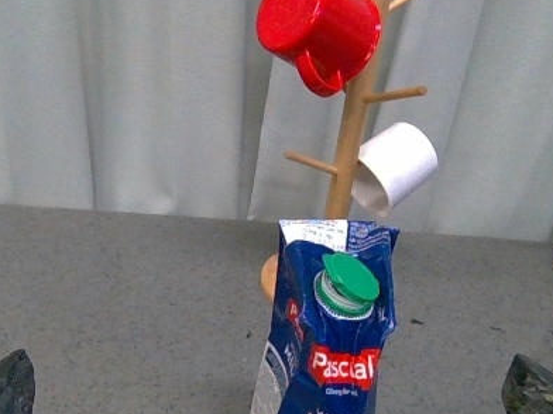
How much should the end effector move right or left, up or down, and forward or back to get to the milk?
4.4 centimetres right, 12.2 centimetres down and 13.2 centimetres forward

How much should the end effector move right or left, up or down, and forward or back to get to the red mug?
6.3 centimetres right, 2.8 centimetres up and 34.7 centimetres forward

